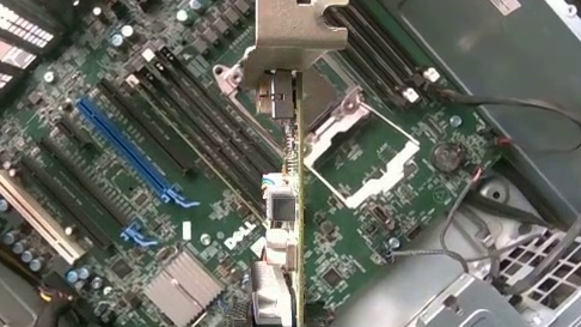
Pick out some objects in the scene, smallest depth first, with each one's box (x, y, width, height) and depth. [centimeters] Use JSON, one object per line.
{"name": "black cable", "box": [465, 190, 91, 38], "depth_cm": 36.3}
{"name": "black cable", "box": [459, 204, 41, 75], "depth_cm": 37.0}

